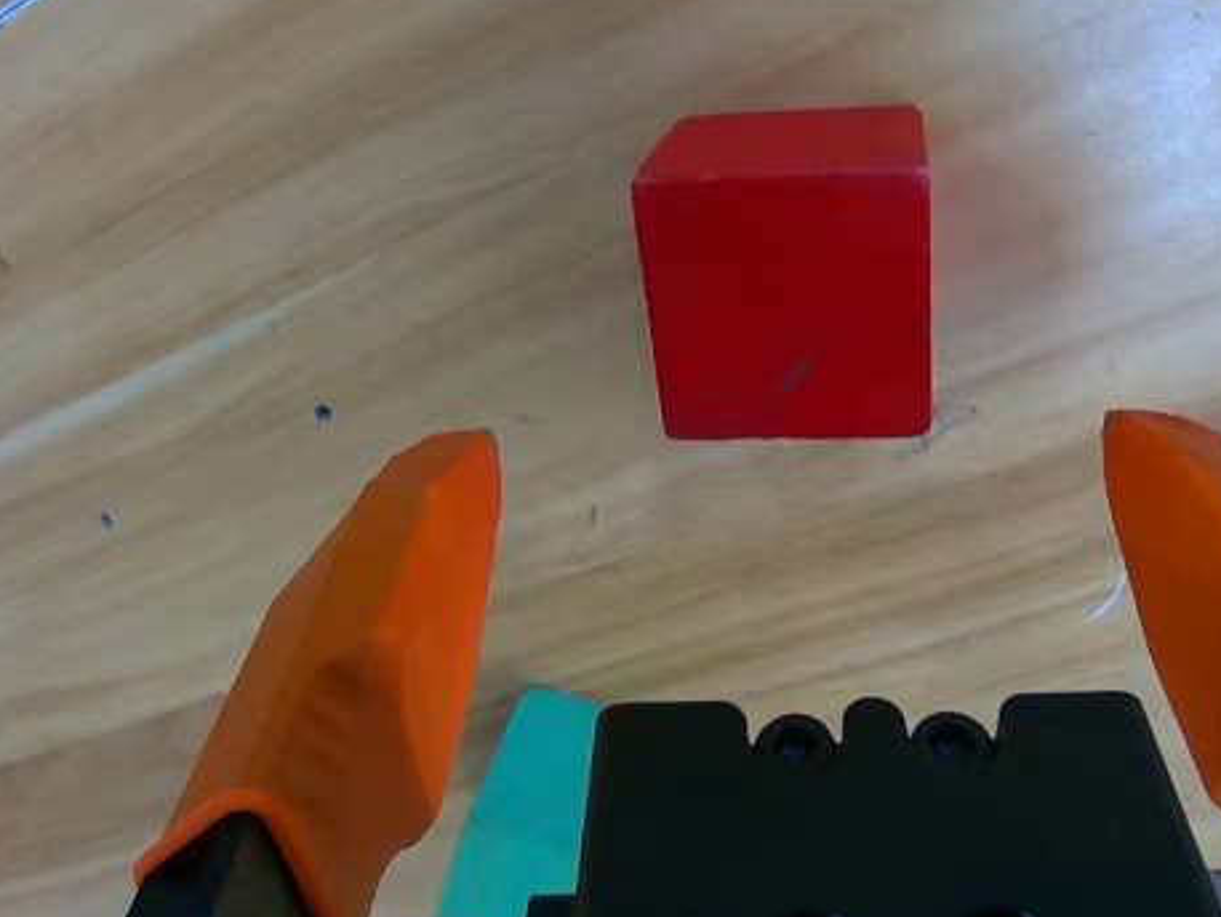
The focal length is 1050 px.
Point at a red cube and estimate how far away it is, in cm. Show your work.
Position in the image: (779, 219)
Edge pixels: (644, 275), (930, 271)
Size in the image = sqrt((930 - 644)^2 + (275 - 271)^2) = 286 px
Actual size: about 3.9 cm
Distance from the camera = focal length * actual size / size in the image = 1050 * 3.9 / 286 = 14.3 cm
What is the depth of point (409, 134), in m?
0.183
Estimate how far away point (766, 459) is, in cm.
20.4
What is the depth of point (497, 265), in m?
0.193
